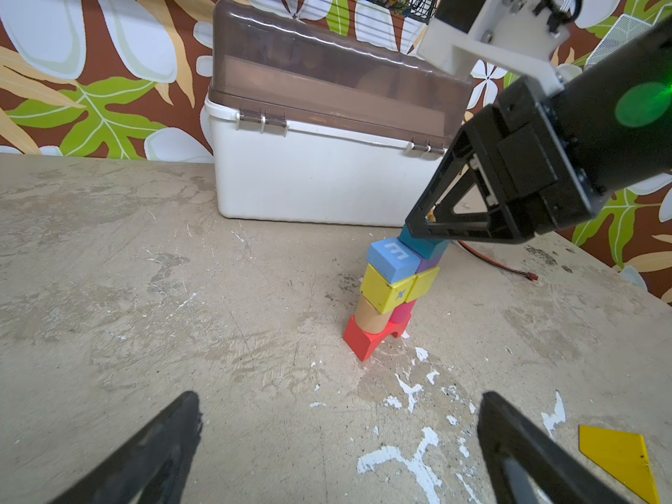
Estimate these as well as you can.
[request] Which has more distance from the camera: pixel [301, 356] or the tower at [392, 288]?
[reply] Pixel [301, 356]
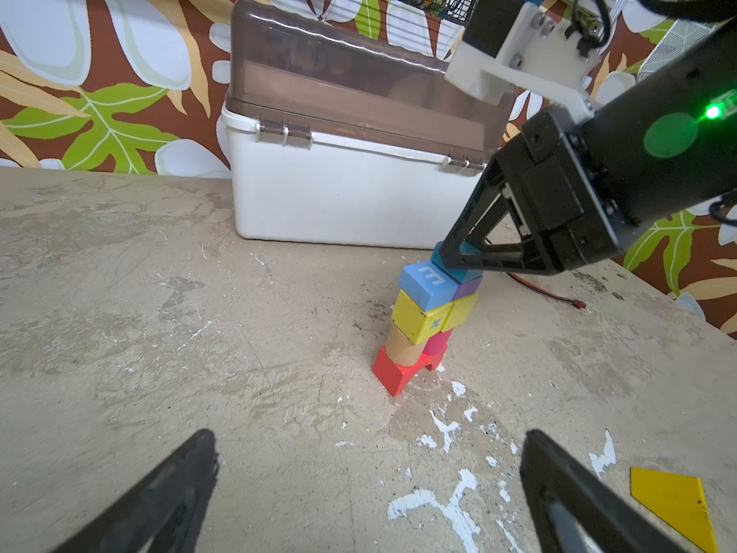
[request] Which has more distance from the camera: pixel [429, 146] or the tower at [426, 325]?
[reply] Pixel [429, 146]
